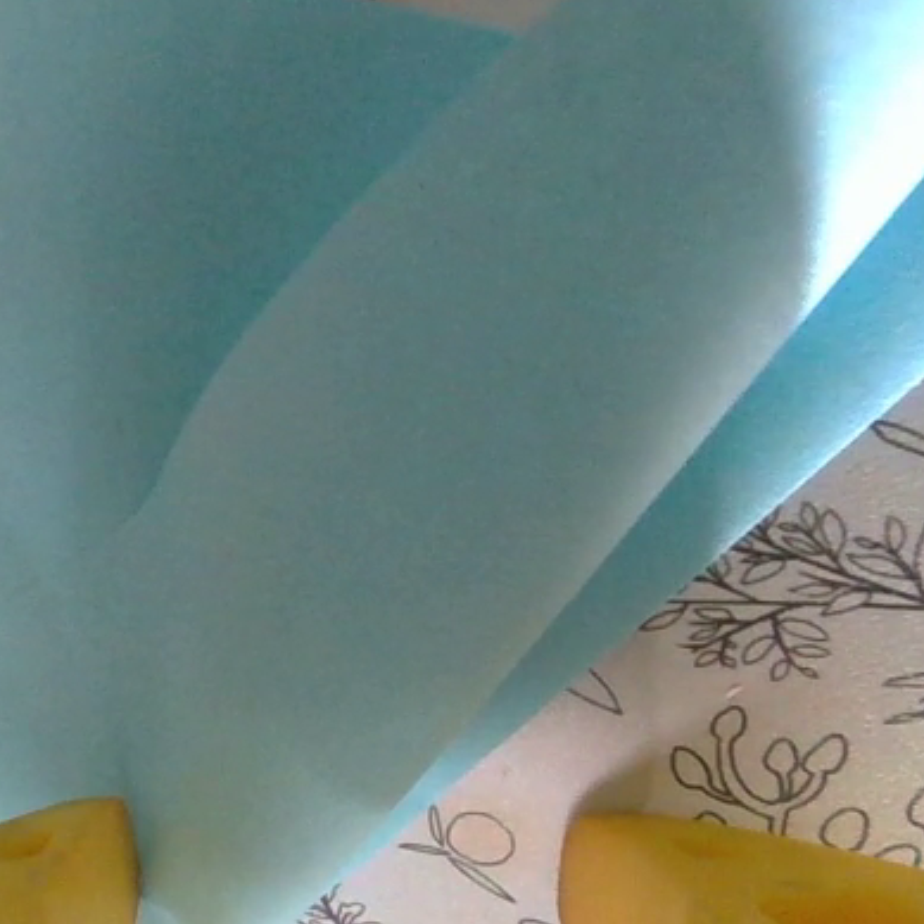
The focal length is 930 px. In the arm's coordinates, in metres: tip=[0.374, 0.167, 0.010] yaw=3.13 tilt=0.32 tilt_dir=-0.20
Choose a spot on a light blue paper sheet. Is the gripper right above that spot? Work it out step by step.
Light blue paper sheet: at (369, 302)
Going straight down, the gripper lands at: (370, 838)
Offset right in the image ~ 0.000 m
Offset up in the image ~ 0.055 m
Image right, in the arm's axes = (cos(yaw), sin(yaw)) = (cos(3.13), sin(3.13)) = (-1.000, 0.012)
Image up, in the arm's axes = (-sin(yaw), cos(yaw)) = (-0.012, -1.000)
Move = offset right * image right + offset up * image up = 0.000 * (-1.000, 0.012) + 0.055 * (-0.012, -1.000) = (-0.001, -0.055) m
Goal = tip + move = (0.374, 0.167) + (-0.001, -0.055) = (0.373, 0.112) m
Length of the move = sqrt((-0.001)**2 + (-0.055)**2) = 0.055 m
Lined up (within 0.02 m)? 0.055 >= 0.02, so no
